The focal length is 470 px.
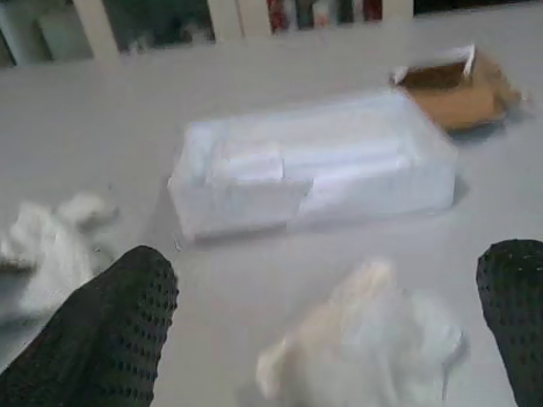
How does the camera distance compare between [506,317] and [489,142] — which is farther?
[489,142]

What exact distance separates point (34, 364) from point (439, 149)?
0.21 m

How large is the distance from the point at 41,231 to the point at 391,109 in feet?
0.67

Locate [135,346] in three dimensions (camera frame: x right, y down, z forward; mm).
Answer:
(-22, 23, 76)

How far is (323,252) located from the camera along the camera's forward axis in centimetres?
22.6

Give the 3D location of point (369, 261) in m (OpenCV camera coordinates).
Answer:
(0.045, 0.027, 0.214)

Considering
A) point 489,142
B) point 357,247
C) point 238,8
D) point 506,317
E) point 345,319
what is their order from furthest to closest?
point 238,8 > point 489,142 > point 357,247 > point 345,319 > point 506,317

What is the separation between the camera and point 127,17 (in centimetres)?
107.0

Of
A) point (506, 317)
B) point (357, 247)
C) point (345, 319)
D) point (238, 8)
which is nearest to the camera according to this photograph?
point (506, 317)

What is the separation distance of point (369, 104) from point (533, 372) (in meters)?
0.23

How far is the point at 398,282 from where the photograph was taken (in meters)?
0.20

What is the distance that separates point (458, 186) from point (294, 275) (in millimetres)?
110

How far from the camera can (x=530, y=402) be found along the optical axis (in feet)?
0.25

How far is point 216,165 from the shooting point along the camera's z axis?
9.81 inches

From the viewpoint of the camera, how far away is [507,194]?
0.790 ft

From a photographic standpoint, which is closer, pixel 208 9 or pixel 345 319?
pixel 345 319

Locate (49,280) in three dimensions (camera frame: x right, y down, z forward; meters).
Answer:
(-0.101, 0.035, 0.217)

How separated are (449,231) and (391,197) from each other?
3.2 centimetres

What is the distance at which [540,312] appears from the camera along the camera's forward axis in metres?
0.08

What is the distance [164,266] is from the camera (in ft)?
0.31

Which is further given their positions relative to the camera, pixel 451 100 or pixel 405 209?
pixel 451 100

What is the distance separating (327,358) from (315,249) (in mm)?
80

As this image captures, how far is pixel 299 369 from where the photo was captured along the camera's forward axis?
0.16 metres
